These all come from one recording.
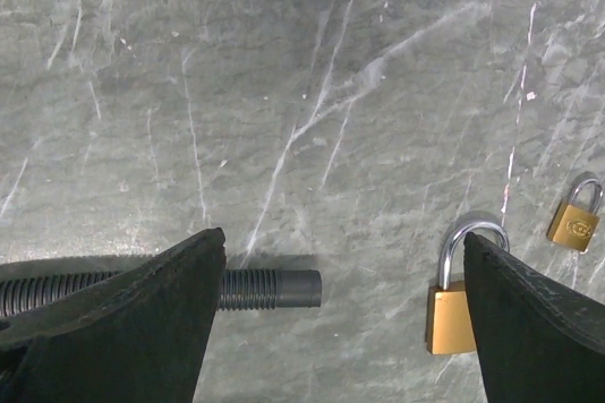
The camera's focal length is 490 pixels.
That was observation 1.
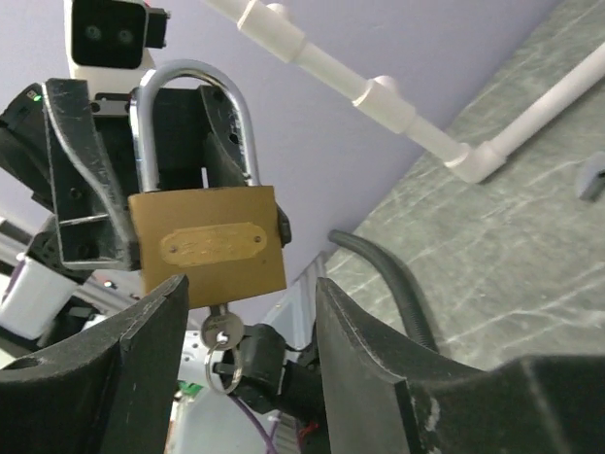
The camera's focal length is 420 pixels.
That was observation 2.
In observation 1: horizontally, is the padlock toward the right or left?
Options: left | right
right
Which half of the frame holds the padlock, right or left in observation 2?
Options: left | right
left
